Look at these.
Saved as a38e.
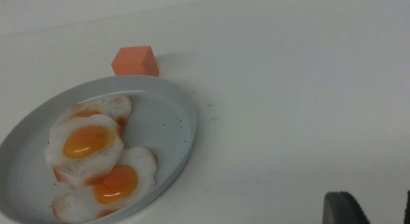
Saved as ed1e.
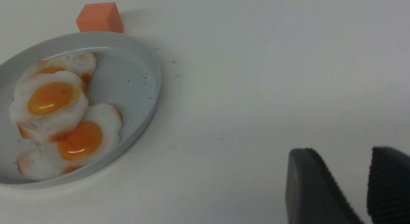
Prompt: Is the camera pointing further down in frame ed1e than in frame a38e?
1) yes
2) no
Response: 1

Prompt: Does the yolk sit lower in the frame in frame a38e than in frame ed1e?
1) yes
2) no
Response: 1

